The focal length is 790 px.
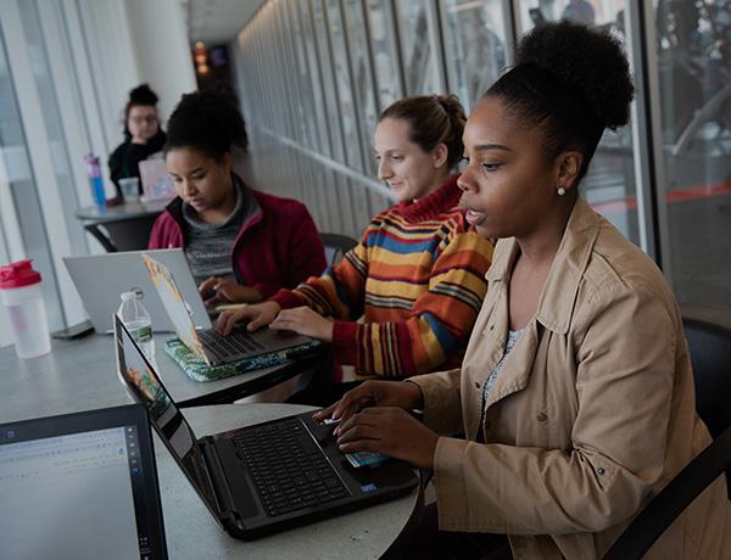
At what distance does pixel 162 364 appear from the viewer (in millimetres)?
1755

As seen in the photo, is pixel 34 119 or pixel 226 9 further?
pixel 226 9

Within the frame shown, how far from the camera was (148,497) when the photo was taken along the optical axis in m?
0.86

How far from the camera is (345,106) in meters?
9.55

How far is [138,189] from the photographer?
4.84 metres

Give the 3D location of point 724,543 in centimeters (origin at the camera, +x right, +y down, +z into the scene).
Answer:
(55, 41, 122)

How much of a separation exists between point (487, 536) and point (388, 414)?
15.5 inches

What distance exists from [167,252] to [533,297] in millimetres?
888

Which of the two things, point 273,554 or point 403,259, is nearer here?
point 273,554

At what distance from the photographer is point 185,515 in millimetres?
1074

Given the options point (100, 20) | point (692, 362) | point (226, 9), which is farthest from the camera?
point (226, 9)

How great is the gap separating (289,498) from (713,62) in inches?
98.1

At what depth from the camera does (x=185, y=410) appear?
1.48m

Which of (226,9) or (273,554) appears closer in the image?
(273,554)

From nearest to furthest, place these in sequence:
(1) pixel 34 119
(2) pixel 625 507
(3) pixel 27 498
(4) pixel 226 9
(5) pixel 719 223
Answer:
(3) pixel 27 498, (2) pixel 625 507, (5) pixel 719 223, (1) pixel 34 119, (4) pixel 226 9

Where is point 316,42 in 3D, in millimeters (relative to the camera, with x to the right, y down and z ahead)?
(-657, -3172, 10516)

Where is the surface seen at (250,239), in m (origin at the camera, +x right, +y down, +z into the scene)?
(-0.36, -0.13, 2.47)

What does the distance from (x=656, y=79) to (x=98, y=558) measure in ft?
8.80

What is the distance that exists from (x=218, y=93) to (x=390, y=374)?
1.39 meters

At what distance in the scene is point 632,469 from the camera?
104cm

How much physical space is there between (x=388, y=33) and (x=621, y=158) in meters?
3.57

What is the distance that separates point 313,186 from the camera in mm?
10484

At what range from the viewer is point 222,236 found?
2496mm
